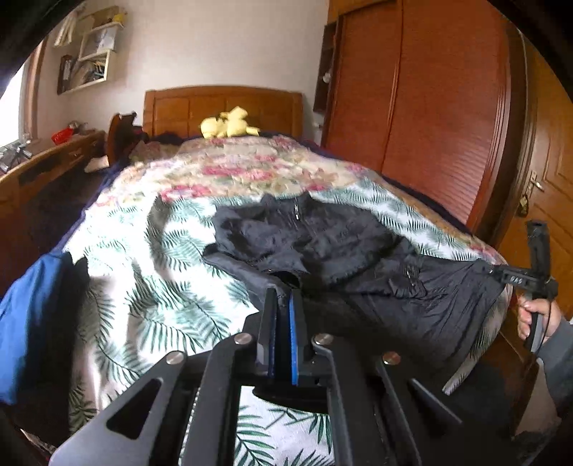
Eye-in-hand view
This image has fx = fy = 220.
Input: hey which is further back, the jacket @ (343, 251) or the bed @ (143, 272)
(A) the jacket (B) the bed
Output: A
Input: The bed @ (143, 272) and the jacket @ (343, 251): distance?
(A) 41.6 cm (B) 4.6 cm (C) 19.9 cm (D) 9.5 cm
Output: A
Input: Give me the depth of the spot at (352, 304).
(A) 35.9 cm (B) 51.6 cm (C) 74.0 cm
Output: A
Input: Which is closer to where the photo was taken from, the spot at (374, 100) or the spot at (406, 380)?
(A) the spot at (406, 380) (B) the spot at (374, 100)
Output: A
